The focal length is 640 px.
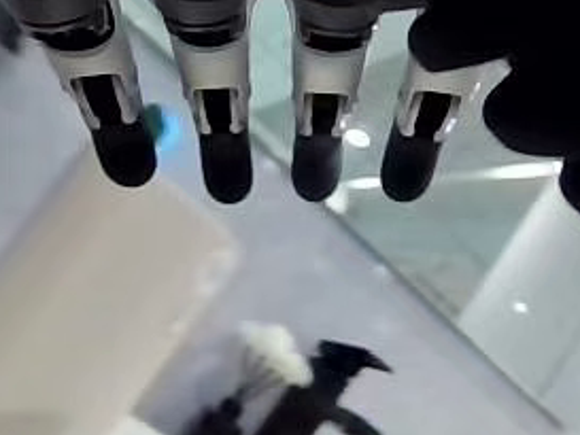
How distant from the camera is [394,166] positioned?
171mm

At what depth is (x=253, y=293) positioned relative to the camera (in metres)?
0.743

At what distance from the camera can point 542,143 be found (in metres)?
0.073

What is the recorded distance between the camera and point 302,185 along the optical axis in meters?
0.178

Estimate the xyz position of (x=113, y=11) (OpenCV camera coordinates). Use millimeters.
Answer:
(-33, -38, 125)

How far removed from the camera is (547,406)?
89.8 cm

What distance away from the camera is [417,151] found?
16.4 cm

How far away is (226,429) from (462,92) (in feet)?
2.028

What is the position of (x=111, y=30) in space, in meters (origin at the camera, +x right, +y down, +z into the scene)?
(-0.034, -0.035, 0.126)

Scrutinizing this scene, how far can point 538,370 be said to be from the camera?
896 millimetres

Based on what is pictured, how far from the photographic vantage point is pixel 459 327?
85.2cm

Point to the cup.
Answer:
(58, 338)
